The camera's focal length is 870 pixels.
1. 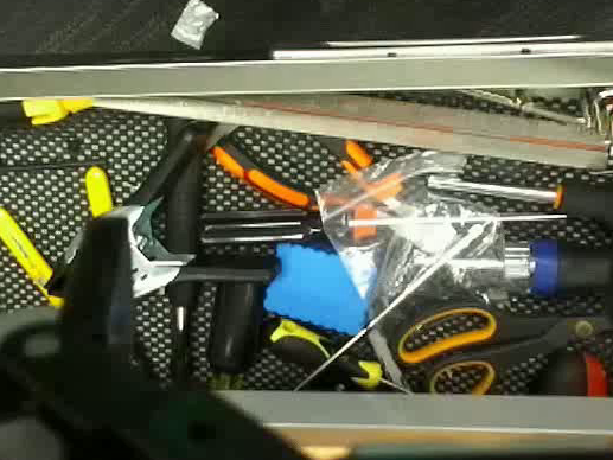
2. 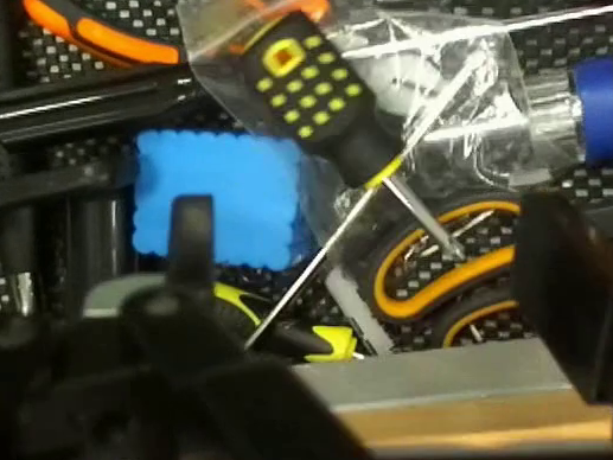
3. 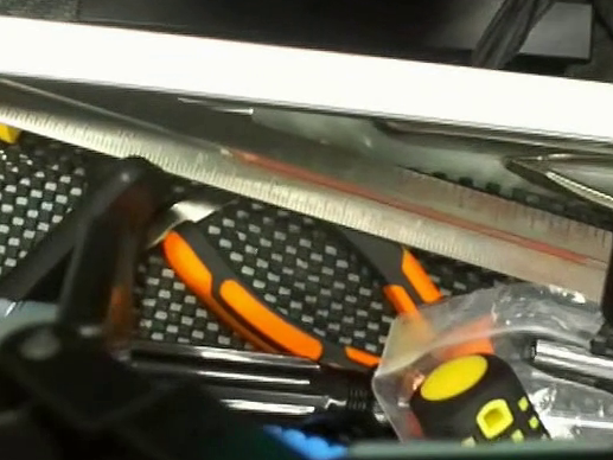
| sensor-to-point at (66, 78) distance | 0.304 metres |
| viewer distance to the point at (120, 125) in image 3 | 0.337 metres |
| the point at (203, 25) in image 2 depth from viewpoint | 0.351 metres |
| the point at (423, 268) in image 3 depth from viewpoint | 0.350 metres |
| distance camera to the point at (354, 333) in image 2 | 0.386 metres |
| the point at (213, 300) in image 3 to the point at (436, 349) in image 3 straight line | 0.089 metres |
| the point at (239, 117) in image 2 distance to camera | 0.358 metres |
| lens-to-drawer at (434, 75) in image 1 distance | 0.507 metres |
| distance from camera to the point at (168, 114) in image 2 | 0.362 metres |
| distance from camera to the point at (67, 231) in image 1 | 0.585 metres |
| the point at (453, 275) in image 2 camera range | 0.370 metres |
